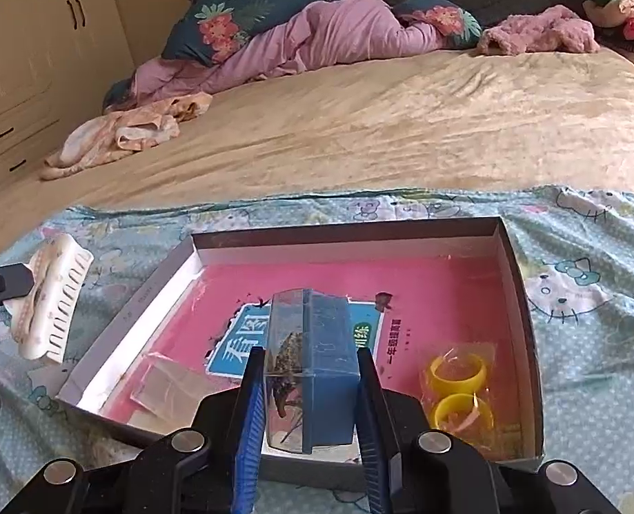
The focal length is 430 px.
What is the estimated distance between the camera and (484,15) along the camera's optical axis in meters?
1.542

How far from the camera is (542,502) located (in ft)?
0.200

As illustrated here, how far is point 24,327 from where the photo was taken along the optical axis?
19.1 centimetres

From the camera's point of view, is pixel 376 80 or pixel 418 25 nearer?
pixel 376 80

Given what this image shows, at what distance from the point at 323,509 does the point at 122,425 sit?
12.4cm

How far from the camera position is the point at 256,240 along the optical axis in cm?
39.9

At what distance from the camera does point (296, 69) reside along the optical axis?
1.410m

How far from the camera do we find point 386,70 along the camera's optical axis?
3.779 feet

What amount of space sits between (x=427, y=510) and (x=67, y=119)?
9.073 feet

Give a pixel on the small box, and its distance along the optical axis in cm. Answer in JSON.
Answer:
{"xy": [314, 355], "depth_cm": 11.1}

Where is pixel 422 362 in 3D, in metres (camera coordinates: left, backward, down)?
(-0.068, -0.262, 0.068)

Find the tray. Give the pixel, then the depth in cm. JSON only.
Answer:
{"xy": [517, 286], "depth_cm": 26.4}

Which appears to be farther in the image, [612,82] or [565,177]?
[612,82]

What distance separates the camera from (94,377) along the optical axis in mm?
280

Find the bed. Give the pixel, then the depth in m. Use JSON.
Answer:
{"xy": [417, 128], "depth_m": 0.657}

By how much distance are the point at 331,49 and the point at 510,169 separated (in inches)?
42.05

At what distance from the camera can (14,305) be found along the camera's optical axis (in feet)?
0.638

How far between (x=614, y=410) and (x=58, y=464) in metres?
0.261

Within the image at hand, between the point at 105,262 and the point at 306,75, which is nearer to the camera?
the point at 105,262

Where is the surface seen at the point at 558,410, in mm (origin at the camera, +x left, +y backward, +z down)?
(-141, -206, 90)
